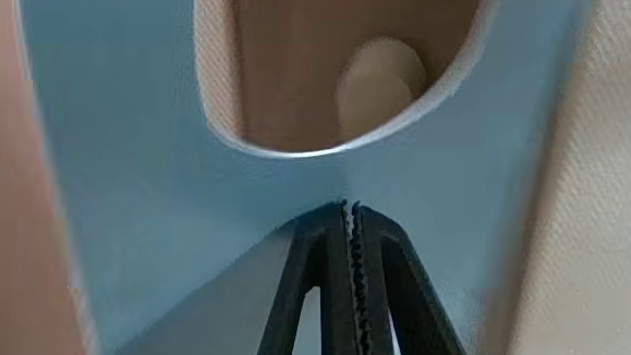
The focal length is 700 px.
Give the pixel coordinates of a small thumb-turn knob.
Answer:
(380, 83)

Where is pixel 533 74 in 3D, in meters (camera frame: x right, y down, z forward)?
(0.047, -0.022, 0.160)

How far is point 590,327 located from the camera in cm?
20.2

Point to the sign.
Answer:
(124,144)

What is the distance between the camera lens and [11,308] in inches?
20.46

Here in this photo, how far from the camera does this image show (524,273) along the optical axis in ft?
0.655

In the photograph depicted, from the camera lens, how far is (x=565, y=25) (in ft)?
0.516

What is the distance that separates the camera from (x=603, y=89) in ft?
0.542

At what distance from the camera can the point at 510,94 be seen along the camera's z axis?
160mm

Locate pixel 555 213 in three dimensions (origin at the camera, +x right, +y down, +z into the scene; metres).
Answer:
(0.062, 0.010, 0.187)

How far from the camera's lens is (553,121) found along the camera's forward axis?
17.1 centimetres

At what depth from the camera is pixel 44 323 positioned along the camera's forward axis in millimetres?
516
